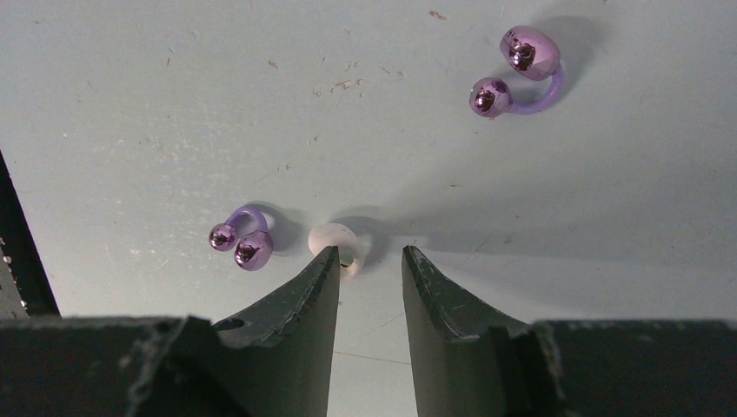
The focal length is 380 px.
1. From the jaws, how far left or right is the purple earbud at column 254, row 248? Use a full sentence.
The arm's lateral step to align the jaws with the purple earbud at column 254, row 248 is 50 mm to the left.
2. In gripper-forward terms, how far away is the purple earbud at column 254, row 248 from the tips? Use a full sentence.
Along where the gripper points, the separation between its tips and the purple earbud at column 254, row 248 is 7 mm.
